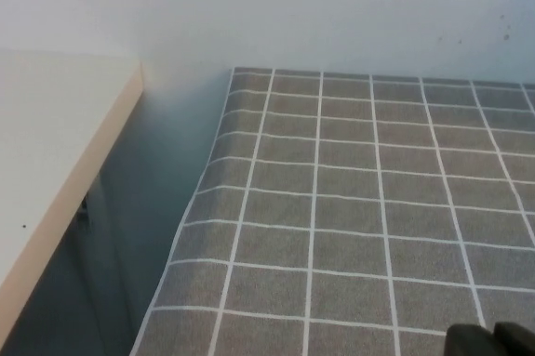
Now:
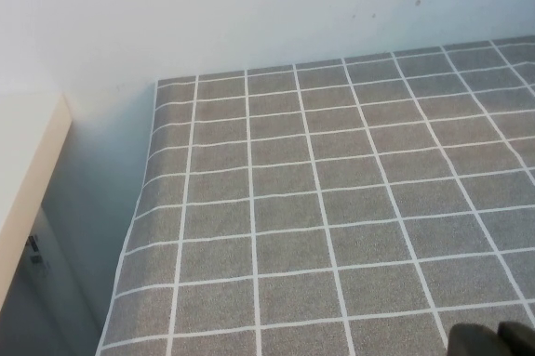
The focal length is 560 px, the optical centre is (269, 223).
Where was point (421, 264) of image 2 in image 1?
[478, 290]
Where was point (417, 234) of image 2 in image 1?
[477, 261]
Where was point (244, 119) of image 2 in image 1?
[315, 118]
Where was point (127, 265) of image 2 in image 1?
[185, 235]
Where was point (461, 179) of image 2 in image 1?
[528, 216]
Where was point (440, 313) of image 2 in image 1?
hidden
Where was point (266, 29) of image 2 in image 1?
[351, 35]
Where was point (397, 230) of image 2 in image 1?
[458, 252]
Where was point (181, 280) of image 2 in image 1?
[237, 259]
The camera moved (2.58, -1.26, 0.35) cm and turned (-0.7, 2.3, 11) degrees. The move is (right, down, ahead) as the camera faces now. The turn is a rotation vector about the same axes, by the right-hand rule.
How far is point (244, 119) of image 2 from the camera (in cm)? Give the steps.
Same point in image 1: (315, 118)
Lens distortion: small
Without the rotation = (315, 118) rotated by (0.7, -2.3, -11) degrees = (271, 106)
Shift in x = 271 - 244 = 27 px
Pixels from centre = 271 - 269 = 2 px
Depth = (focal length * move right - pixels from centre * move ahead) / shift = (560 * 2.58 - 2 * 0.35) / 27 = (1444.8 - 0.7) / 27 = 1444.1 / 27 = 53.5 cm
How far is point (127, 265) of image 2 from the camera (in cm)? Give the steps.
Same point in image 1: (185, 235)
Lens distortion: small
Without the rotation = (185, 235) rotated by (0.7, -2.3, -11) degrees = (165, 246)
Shift in x = 165 - 127 = 38 px
Pixels from centre = 165 - 269 = -104 px
Depth = (focal length * move right - pixels from centre * move ahead) / shift = (560 * 2.58 - (-104) * 0.35) / 38 = (1444.8 - (-36.4)) / 38 = 1481.2 / 38 = 39.0 cm
